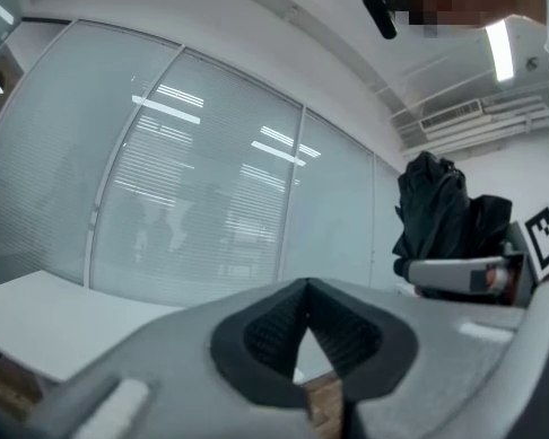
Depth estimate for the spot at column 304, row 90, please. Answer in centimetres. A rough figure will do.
Approx. 161cm
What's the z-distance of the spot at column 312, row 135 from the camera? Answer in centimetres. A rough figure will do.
Approx. 165cm
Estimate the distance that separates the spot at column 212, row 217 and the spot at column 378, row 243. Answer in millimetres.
Approx. 2125mm
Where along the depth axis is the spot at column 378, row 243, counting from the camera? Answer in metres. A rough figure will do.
Approx. 2.12m
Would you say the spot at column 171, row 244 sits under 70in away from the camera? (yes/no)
Yes
